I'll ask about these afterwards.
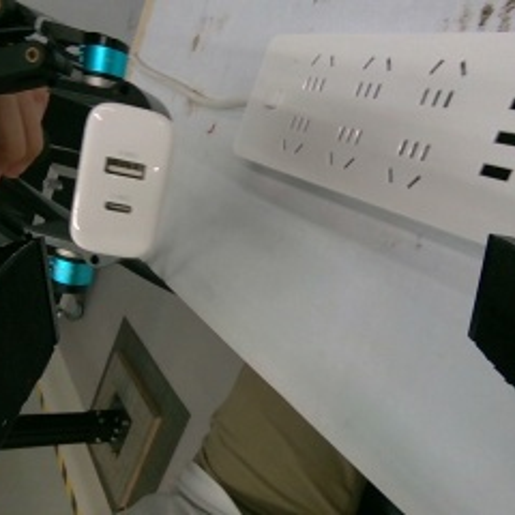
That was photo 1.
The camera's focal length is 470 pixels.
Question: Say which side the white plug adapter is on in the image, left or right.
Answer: left

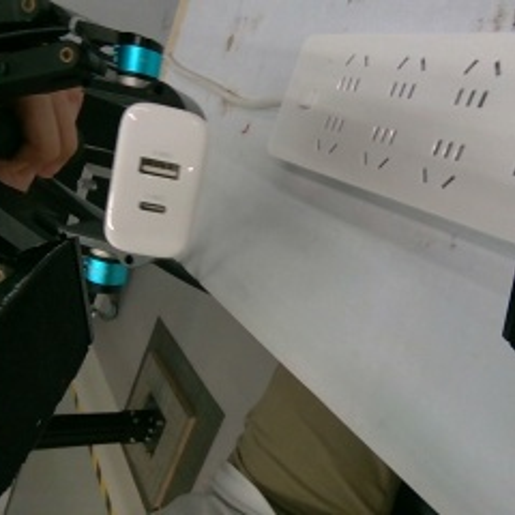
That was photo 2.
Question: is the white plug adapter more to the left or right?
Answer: left

